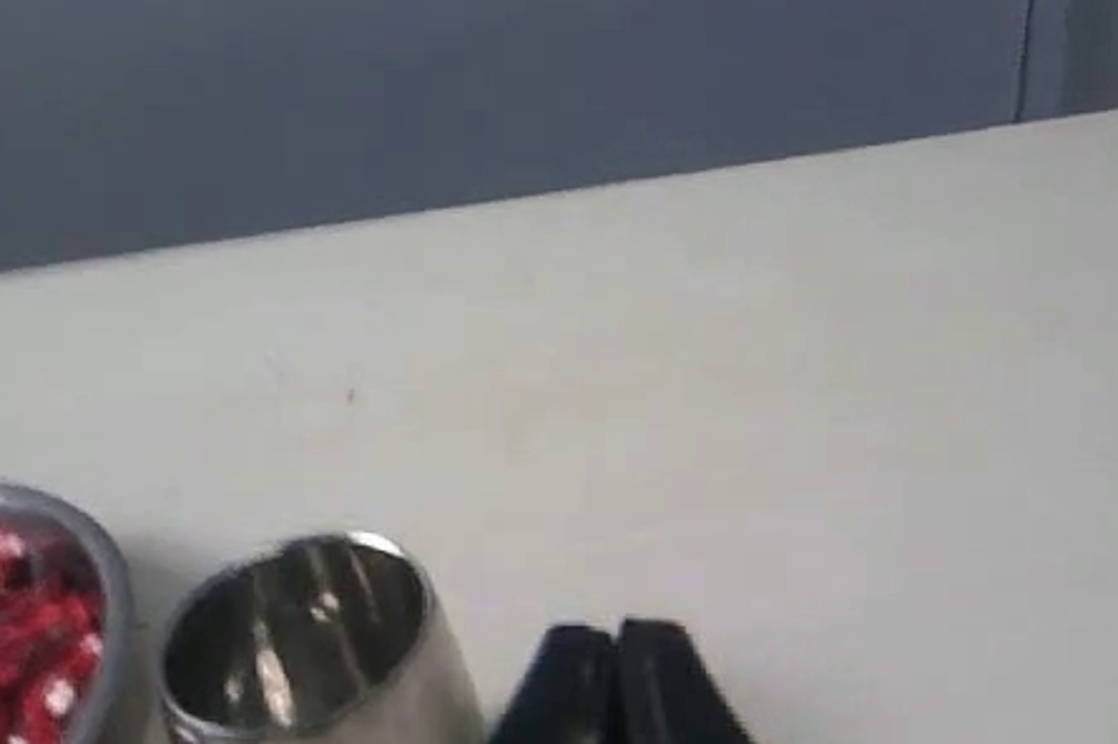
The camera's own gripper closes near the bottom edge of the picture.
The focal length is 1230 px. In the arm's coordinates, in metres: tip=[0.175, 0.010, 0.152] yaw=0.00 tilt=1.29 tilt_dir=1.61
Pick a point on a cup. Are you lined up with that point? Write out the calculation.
Cup: at (305, 727)
Where the gripper would land if it went straight down: below the picture
Error right in the picture ~ -0.081 m
Error up in the picture ~ 0.095 m
Picture right, in the arm's axes = (cos(yaw), sin(yaw)) = (cos(0.00), sin(0.00)) = (1.000, 0.000)
Picture up, in the arm's axes = (-sin(yaw), cos(yaw)) = (0.000, 1.000)
Move = error right * picture right + error up * picture up = -0.081 * (1.000, 0.000) + 0.095 * (0.000, 1.000) = (-0.081, 0.095) m
New position = tip + move = (0.175, 0.010) + (-0.081, 0.095) = (0.094, 0.105) m
Distance to move = sqrt((-0.081)**2 + 0.095**2) = 0.125 m
Lined up (within 0.02 m)? 0.125 >= 0.02, so no
